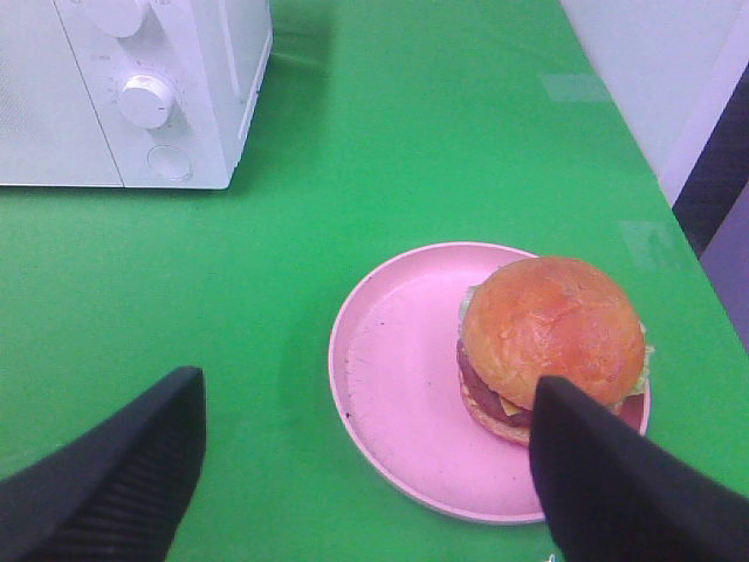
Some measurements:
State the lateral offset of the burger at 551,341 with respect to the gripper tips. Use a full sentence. The sideways correction needed to align the end effector with the burger at 551,341 is 99 mm right.
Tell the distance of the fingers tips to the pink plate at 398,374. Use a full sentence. The straight-line distance between the gripper tips and the pink plate at 398,374 is 291 mm.
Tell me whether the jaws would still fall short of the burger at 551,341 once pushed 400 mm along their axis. nope
